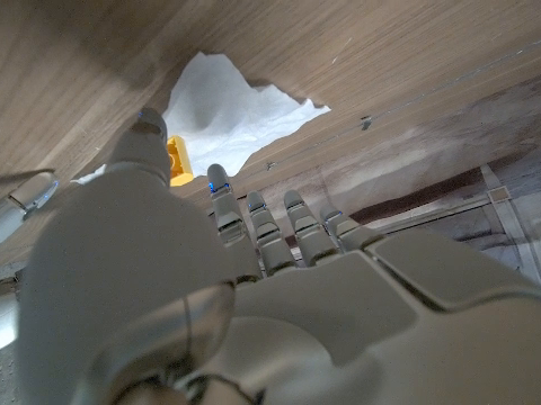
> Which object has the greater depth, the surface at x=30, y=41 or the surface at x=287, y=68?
The surface at x=287, y=68
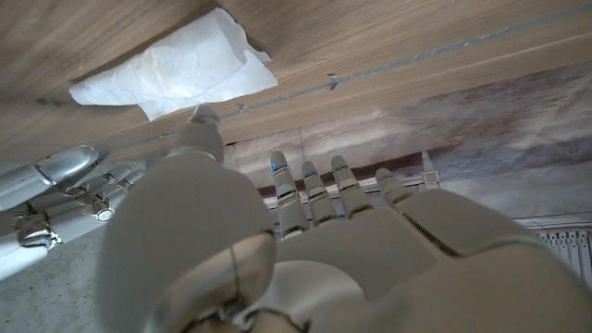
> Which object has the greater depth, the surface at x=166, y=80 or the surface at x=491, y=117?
The surface at x=491, y=117
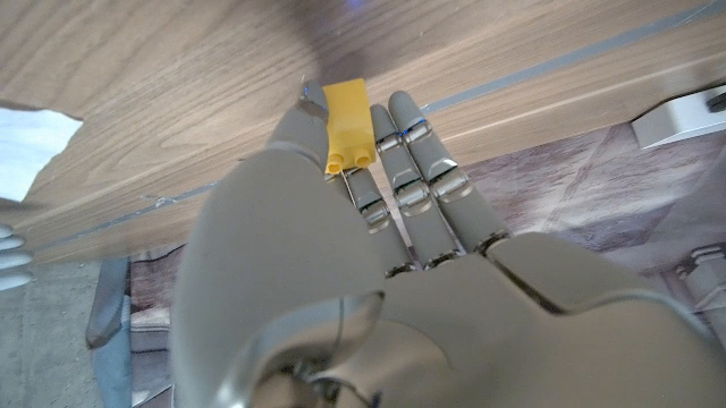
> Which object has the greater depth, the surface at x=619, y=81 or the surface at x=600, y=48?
The surface at x=619, y=81
